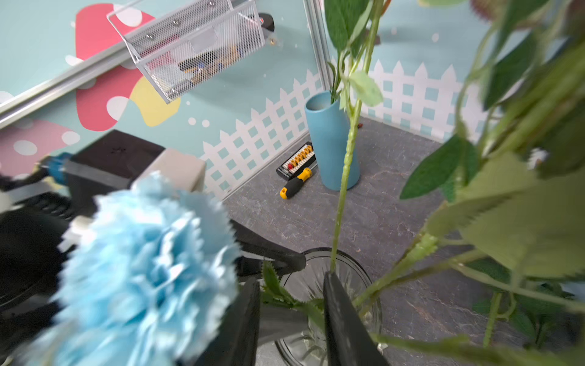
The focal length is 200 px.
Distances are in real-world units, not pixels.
measured distance the spot at pixel column 93, row 262 to the spot at pixel column 103, row 148: 53 millimeters
camera range to the spot at pixel column 328, row 337: 82 millimeters
the spot at pixel column 277, row 194 camera depth: 595 millimeters
distance from camera to the spot at pixel column 103, row 148: 91 millimeters
depth of the spot at pixel column 136, row 71: 476 millimeters
depth at the spot at pixel column 93, row 262: 59 millimeters
direct distance the spot at pixel column 330, row 215–the spot at pixel column 277, row 194: 175 millimeters
